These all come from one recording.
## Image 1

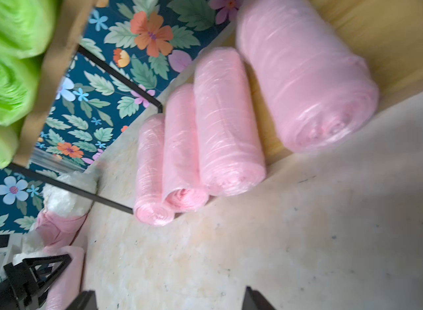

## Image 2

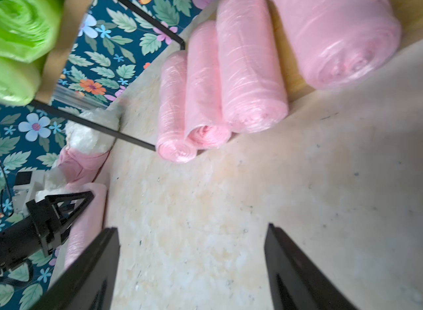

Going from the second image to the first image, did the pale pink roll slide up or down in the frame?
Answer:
Down.
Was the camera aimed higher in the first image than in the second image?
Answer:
Yes.
